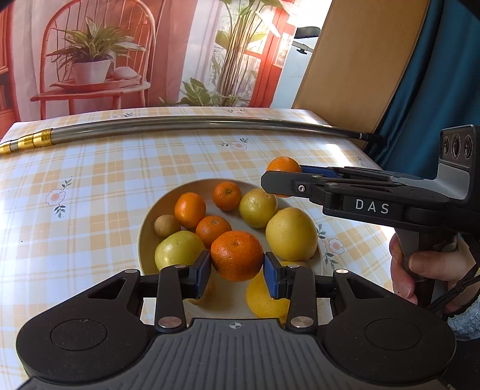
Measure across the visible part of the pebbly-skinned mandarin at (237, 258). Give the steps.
Physical size ≈ 3.4 cm
Opposite edges: (232, 230), (242, 281)
Size in pixels = sqrt((242 - 232)^2 + (281 - 230)^2) = 52 px
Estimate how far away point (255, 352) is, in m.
0.048
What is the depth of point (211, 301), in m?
0.199
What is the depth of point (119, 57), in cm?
55.1
